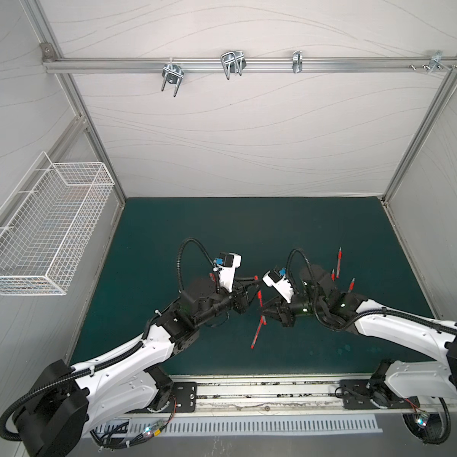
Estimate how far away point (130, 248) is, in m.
1.06
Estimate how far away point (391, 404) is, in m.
0.67
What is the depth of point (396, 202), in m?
1.23
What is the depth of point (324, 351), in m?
0.83
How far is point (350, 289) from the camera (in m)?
0.95
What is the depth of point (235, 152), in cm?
110.3
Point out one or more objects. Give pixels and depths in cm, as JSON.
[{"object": "aluminium crossbar rail", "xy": [50, 64], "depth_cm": 78.7}, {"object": "white wire basket", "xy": [38, 240], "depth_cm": 70.0}, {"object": "white slotted cable duct", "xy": [132, 427], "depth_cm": 71.1}, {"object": "aluminium base rail", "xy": [218, 396], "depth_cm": 76.5}, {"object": "small metal bracket", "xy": [298, 66], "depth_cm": 79.7}]
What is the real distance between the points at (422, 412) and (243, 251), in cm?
63.2
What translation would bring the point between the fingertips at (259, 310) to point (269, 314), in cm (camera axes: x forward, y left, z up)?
-1.9, -2.8, -0.4
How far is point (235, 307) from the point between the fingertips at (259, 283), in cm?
10.4
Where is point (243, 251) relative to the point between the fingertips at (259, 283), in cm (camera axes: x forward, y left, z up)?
-4.7, 4.4, 9.2
